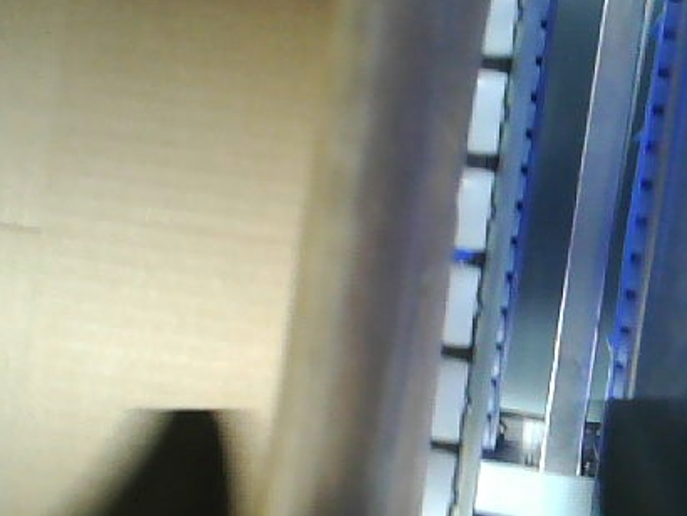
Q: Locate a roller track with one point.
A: (485, 193)
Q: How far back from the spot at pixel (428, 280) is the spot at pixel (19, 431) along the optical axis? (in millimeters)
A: 234mm
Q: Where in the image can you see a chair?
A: I don't see any chair in this image.
